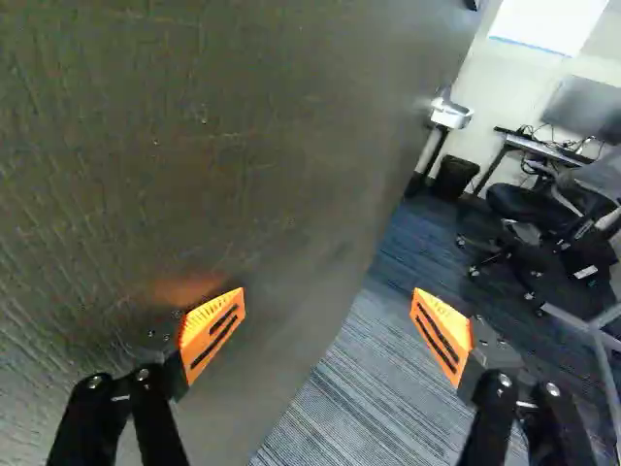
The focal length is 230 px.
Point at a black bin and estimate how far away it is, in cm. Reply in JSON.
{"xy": [456, 172], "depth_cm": 237.2}
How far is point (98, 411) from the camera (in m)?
0.09
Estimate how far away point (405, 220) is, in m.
2.07
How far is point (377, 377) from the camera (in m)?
1.01
